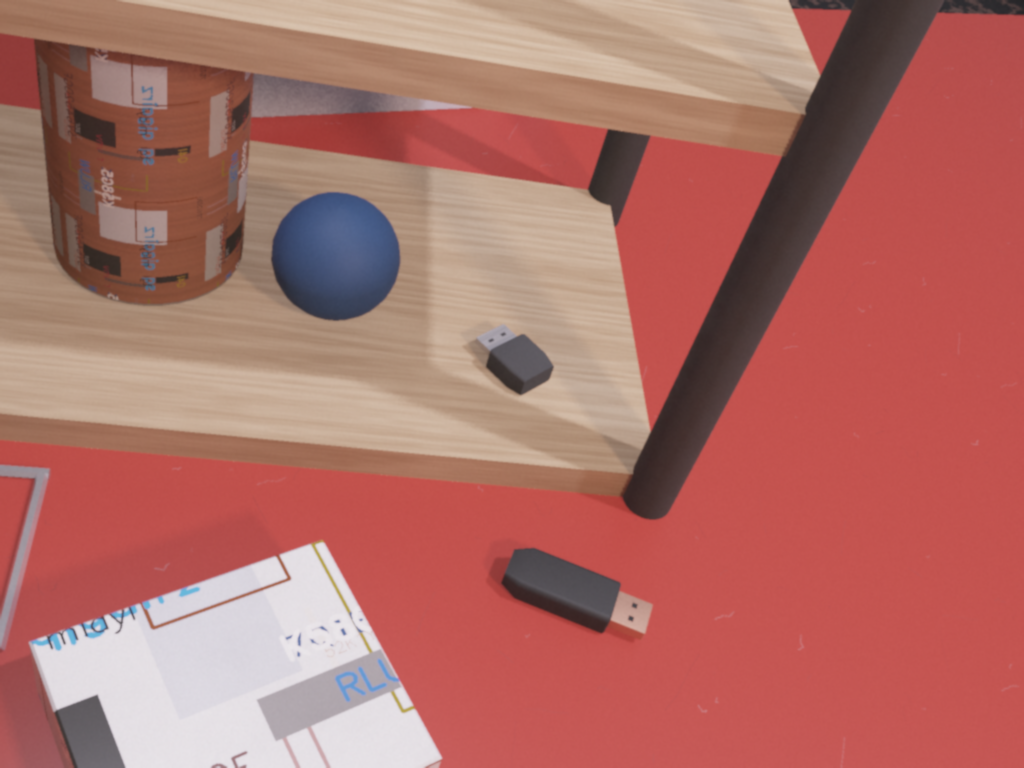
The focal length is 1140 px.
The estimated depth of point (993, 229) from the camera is 22.9 inches.
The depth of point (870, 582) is 16.0 inches.
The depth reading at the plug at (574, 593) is 14.3 inches.
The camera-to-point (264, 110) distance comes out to 20.0 inches.
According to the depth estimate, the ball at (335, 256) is 15.1 inches from the camera.
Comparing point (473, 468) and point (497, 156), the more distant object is point (497, 156).
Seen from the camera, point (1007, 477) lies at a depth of 18.1 inches.
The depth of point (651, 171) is 21.6 inches.
